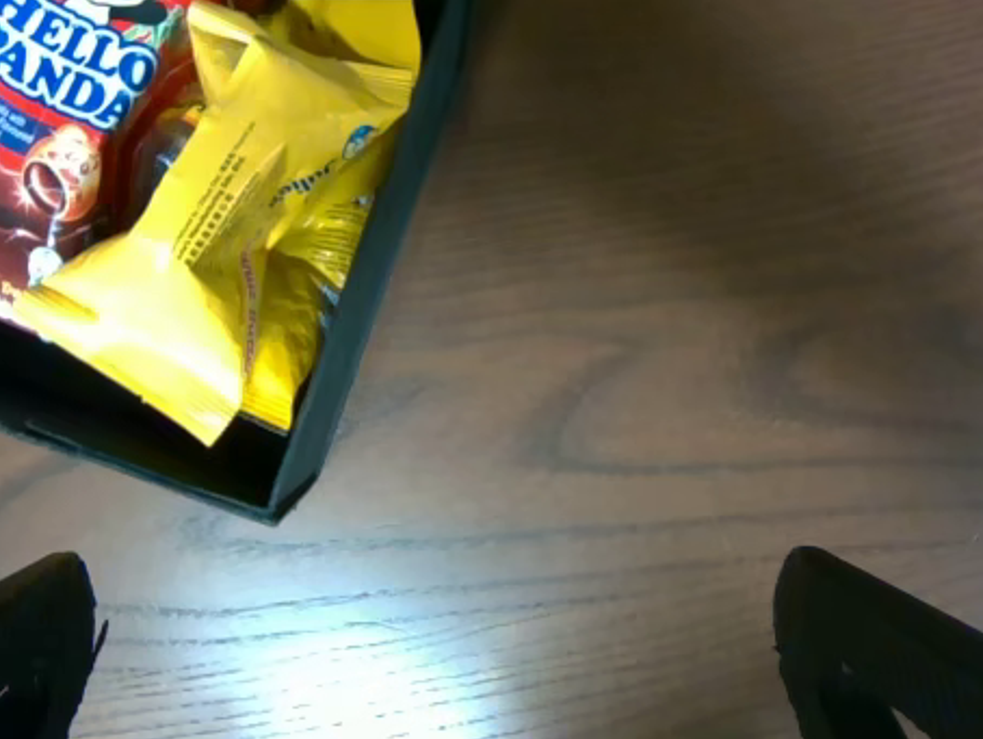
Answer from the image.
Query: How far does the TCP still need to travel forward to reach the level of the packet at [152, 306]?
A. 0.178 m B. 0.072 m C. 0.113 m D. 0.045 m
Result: C.
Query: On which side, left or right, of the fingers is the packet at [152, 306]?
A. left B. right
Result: A.
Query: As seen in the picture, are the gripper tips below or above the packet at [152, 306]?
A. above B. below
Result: B.
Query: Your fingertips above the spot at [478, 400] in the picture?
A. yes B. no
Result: B.
